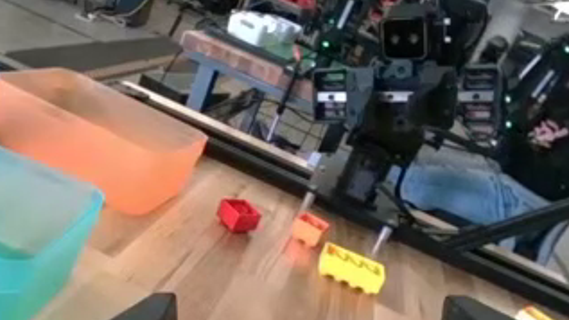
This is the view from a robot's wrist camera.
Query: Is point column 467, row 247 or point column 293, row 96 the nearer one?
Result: point column 467, row 247
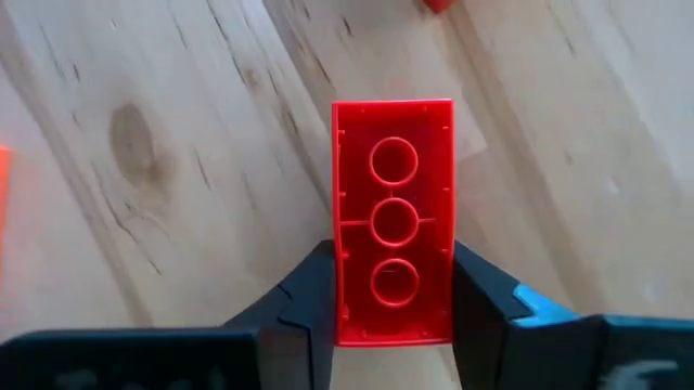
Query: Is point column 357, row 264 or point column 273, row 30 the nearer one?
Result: point column 357, row 264
